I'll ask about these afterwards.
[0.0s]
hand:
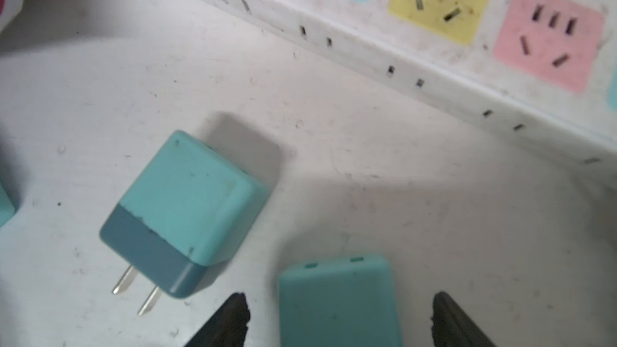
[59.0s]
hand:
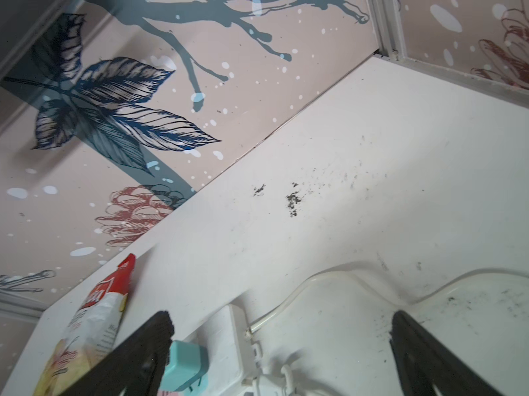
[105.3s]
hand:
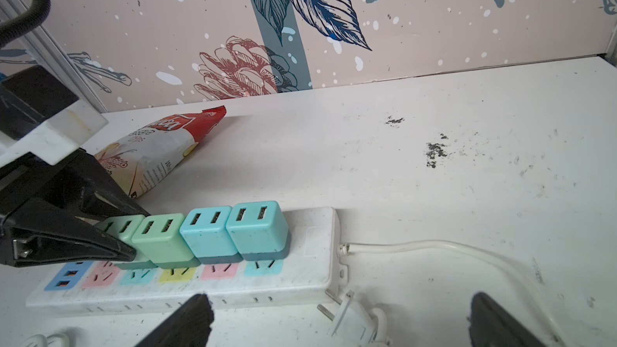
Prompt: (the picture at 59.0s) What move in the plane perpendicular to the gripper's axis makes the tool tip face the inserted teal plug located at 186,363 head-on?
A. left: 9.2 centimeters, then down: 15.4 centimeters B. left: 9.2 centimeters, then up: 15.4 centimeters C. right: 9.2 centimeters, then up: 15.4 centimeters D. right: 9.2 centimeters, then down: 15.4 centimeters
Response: A

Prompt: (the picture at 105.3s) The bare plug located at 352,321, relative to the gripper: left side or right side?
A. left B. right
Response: B

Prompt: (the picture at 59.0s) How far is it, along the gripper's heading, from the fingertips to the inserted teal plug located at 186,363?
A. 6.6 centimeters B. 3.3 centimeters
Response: A

